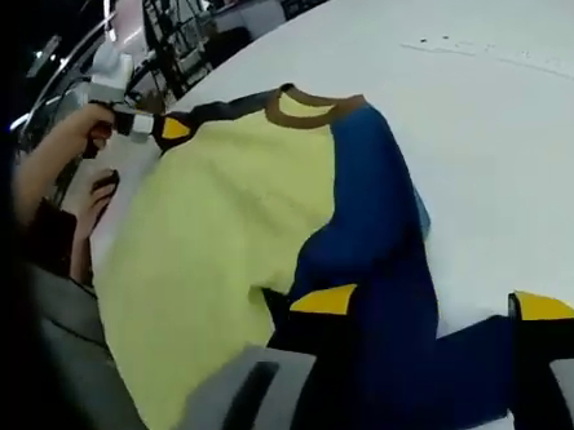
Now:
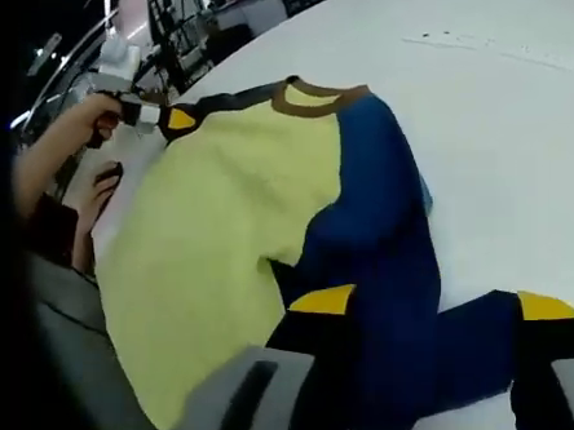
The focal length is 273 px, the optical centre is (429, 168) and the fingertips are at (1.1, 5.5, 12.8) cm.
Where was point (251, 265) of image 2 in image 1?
[245, 286]
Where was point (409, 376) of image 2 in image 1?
[405, 403]
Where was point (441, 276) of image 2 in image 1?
[438, 303]
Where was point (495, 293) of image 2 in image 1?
[495, 318]
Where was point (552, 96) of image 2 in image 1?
[553, 104]
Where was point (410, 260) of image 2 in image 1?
[406, 283]
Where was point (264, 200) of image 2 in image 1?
[257, 218]
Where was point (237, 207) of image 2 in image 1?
[230, 222]
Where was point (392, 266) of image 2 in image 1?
[387, 292]
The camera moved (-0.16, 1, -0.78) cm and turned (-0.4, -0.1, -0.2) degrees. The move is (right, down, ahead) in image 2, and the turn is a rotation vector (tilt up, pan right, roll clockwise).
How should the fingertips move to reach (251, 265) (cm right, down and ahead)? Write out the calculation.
Same point in image 1: (245, 286)
Lens distortion: too large to triangulate
Depth ≈ 15.1 cm
Right of the camera ≈ -12.3 cm
Down from the camera ≈ 6.7 cm
Offset = (right, down, depth) − fingertips = (-12.3, 6.7, 15.1) − (1.1, 5.5, 12.8) = (-13.4, 1.2, 2.3) cm
Would closing now pinch that exact spot? no
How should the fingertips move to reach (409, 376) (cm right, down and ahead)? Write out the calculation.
Same point in image 1: (405, 403)
Lens distortion: too large to triangulate
Depth ≈ 10.1 cm
Right of the camera ≈ -1.0 cm
Down from the camera ≈ 9.8 cm
Offset = (right, down, depth) − fingertips = (-1.0, 9.8, 10.1) − (1.1, 5.5, 12.8) = (-2.1, 4.3, -2.7) cm
Would closing now pinch that exact spot? no
